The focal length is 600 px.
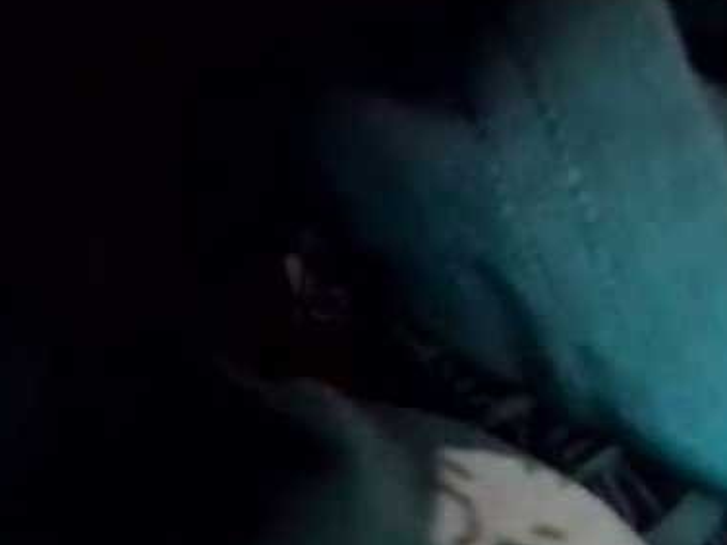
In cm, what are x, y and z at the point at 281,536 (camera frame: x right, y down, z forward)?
(-0.5, 1.6, 3.7)

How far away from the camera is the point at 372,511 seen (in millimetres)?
38

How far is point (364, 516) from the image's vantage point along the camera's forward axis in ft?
0.12

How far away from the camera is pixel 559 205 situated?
0.186ft

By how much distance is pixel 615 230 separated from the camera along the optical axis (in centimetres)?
5.6

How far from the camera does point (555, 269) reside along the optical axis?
58mm

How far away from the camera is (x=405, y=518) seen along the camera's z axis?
0.04m

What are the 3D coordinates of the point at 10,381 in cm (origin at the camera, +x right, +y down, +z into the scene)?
(-2.5, 0.8, 4.6)

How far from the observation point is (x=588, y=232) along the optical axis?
0.185 feet

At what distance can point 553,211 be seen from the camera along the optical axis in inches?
2.24

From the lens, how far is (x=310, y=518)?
0.04 metres
